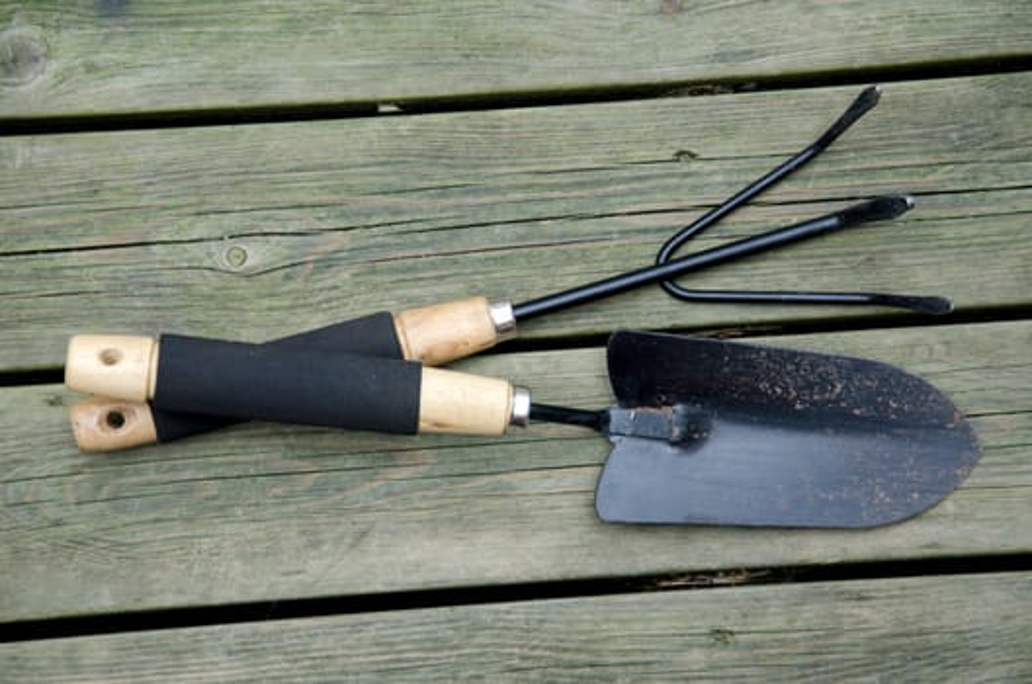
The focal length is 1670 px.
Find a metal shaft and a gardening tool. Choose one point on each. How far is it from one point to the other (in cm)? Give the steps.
Metal shaft: at (716, 255), depth ≈ 57.2 cm
Gardening tool: at (657, 419), depth ≈ 55.4 cm
Offset across the image ≈ 6.0 cm
Depth offset = 57.2 - 55.4 = 1.8 cm
Distance = sqrt(offset across the image^2 + depth offset^2) = sqrt(6.0^2 + 1.8^2) = 6.3 cm
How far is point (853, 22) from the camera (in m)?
0.613
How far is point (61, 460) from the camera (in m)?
0.561
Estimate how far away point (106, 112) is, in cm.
59.6
